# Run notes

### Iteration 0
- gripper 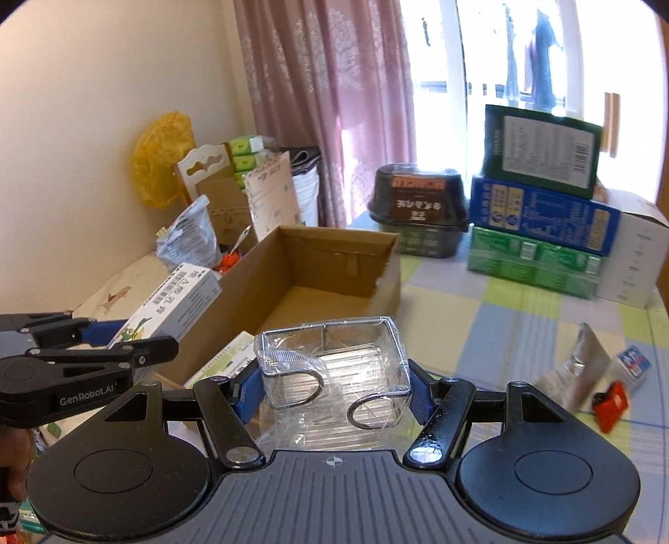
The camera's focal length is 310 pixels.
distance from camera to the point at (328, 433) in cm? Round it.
Around 12 centimetres

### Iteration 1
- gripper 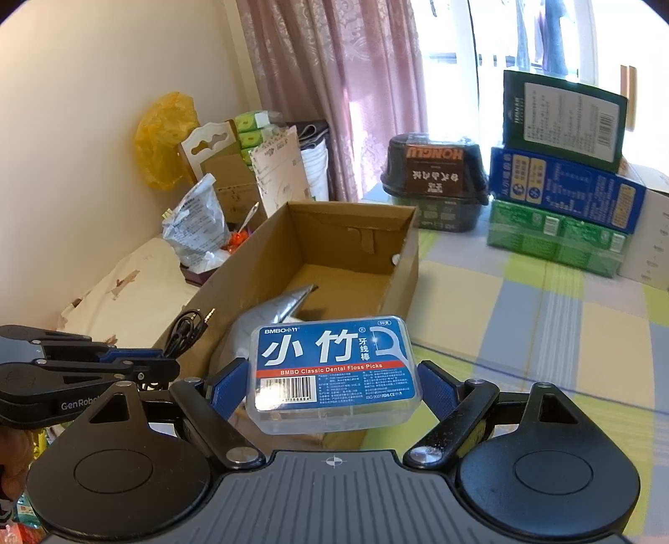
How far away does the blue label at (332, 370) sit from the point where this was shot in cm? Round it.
Around 12 centimetres
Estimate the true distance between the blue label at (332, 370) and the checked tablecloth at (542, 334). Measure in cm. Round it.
Around 38 centimetres
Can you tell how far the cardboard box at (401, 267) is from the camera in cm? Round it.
Around 33 centimetres
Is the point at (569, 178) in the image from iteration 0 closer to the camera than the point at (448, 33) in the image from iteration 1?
Yes
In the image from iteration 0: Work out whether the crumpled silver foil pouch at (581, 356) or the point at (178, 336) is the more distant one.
The crumpled silver foil pouch at (581, 356)
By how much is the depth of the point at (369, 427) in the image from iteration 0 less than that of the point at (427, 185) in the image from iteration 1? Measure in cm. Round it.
39 centimetres
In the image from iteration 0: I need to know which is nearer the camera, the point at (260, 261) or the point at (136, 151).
The point at (260, 261)
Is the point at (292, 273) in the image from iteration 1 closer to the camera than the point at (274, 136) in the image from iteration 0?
Yes
